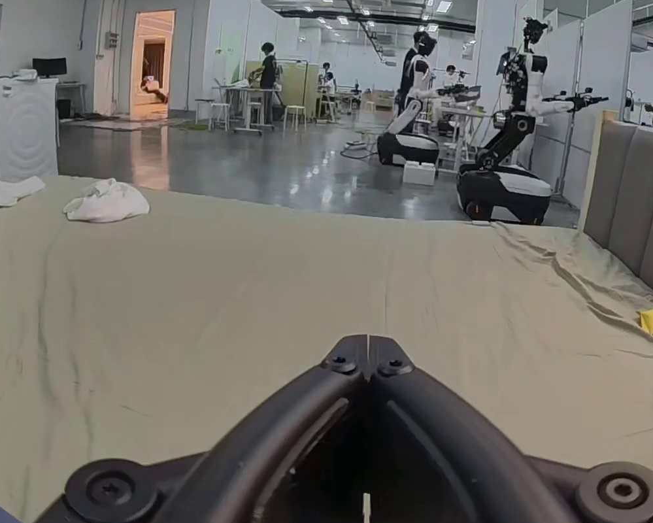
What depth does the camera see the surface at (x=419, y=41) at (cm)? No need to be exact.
351 centimeters
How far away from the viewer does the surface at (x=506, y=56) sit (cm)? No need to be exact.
219 centimeters
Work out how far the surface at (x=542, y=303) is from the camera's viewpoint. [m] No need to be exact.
0.62 meters
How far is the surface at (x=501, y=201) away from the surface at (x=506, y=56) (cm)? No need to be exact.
110 centimeters
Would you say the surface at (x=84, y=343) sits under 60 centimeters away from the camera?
yes
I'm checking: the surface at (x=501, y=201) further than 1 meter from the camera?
yes
